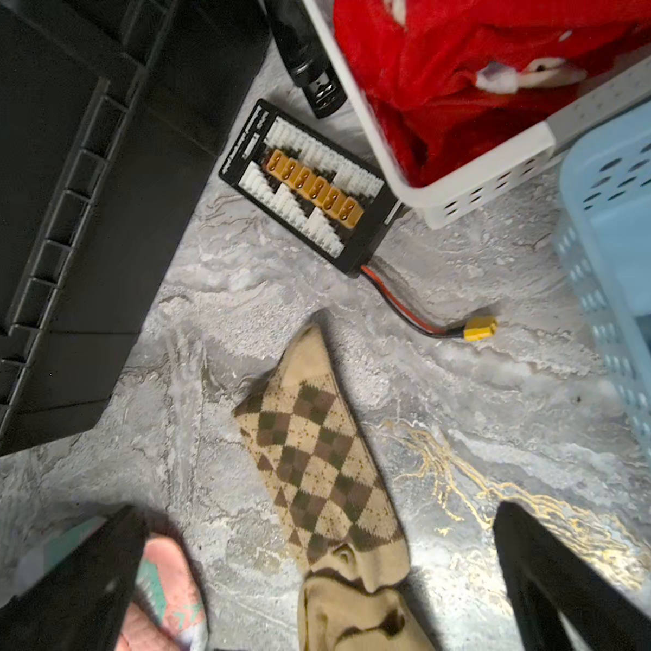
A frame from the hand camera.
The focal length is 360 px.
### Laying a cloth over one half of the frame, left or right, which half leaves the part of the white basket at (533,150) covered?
Right

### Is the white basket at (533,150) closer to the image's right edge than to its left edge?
Yes

